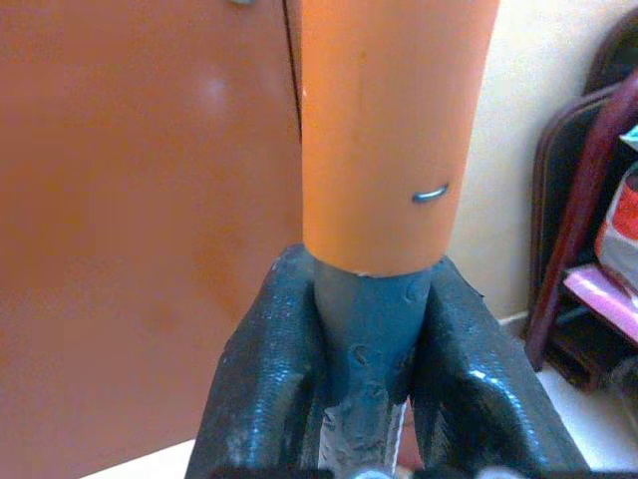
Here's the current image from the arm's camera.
[request] what is distance of pixel x=228, y=54 to the camera
1: 160 centimetres 2: 94 centimetres 3: 55 centimetres 4: 32 centimetres
[reply] 3
[request] What's the depth of pixel x=174, y=36 in this frame?
1: 146 centimetres 2: 51 centimetres 3: 247 centimetres 4: 87 centimetres
[reply] 2
[request] So how far is pixel x=359, y=422 from pixel x=174, y=36?
1: 40 centimetres 2: 20 centimetres 3: 56 centimetres 4: 28 centimetres
[reply] 3
[request] How far from the camera would you say pixel x=359, y=422 is?
1: 8 centimetres 2: 17 centimetres
[reply] 1
[request] Who's closer to the camera, pixel x=302, y=294 or pixel x=523, y=116?
1: pixel x=302, y=294 2: pixel x=523, y=116
[reply] 1
[request] Report the depth value at pixel x=230, y=66.
1: 56 centimetres 2: 31 centimetres 3: 17 centimetres 4: 101 centimetres
[reply] 1
[request] Estimate the true distance between pixel x=295, y=261 and pixel x=228, y=54.
1: 39 centimetres 2: 28 centimetres 3: 55 centimetres 4: 77 centimetres
[reply] 3
